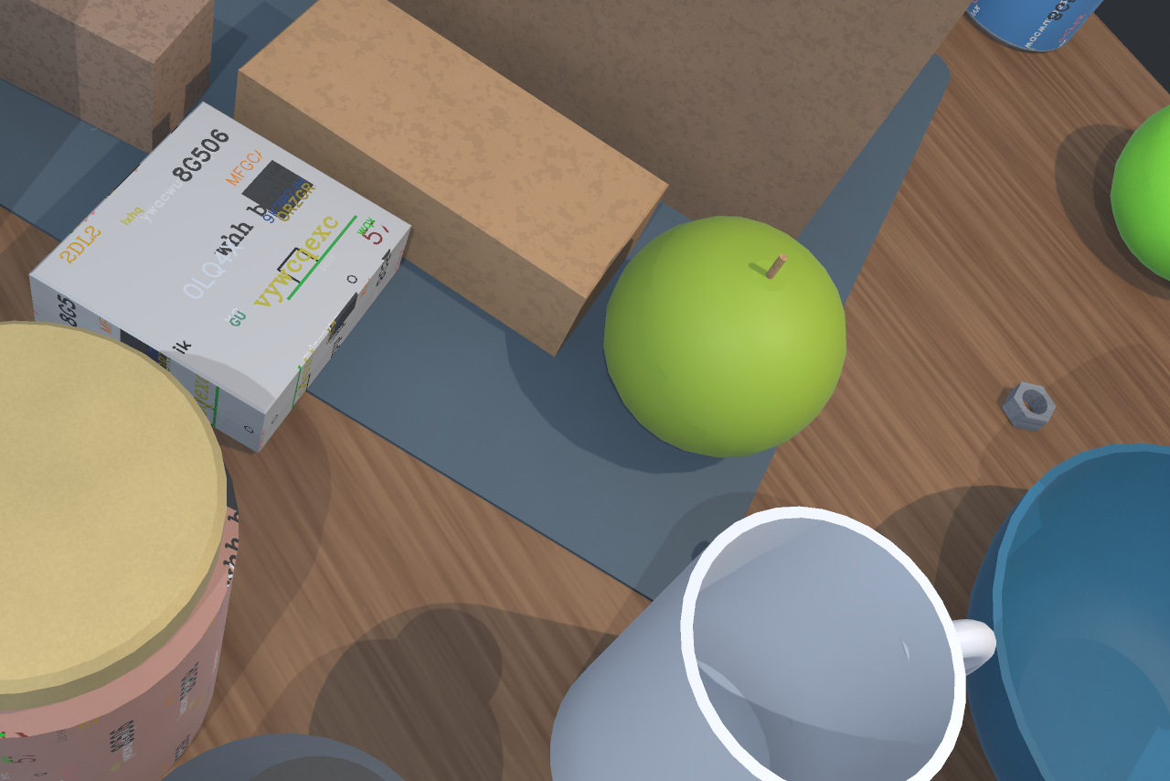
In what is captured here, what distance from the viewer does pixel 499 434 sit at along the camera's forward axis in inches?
16.51

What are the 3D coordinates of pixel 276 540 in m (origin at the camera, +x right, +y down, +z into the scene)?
(-0.093, 0.045, 0.381)

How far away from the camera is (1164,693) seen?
0.444m

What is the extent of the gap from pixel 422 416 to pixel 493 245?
6.0cm

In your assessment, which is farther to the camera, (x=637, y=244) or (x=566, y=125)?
(x=637, y=244)

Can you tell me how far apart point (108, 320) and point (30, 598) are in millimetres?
147

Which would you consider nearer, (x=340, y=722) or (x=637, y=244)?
(x=340, y=722)

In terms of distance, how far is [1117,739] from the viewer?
429 millimetres

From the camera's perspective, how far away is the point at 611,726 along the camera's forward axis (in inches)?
12.74

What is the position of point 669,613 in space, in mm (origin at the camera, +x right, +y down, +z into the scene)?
(20, 52, 295)

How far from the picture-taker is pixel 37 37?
40.5 cm

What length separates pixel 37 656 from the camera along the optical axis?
0.233 m

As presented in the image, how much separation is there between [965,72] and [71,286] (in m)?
0.407

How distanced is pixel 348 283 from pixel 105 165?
0.328 ft

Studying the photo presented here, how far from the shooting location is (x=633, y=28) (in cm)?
43.6

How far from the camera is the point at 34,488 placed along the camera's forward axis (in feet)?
0.814

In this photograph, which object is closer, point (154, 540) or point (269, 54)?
point (154, 540)
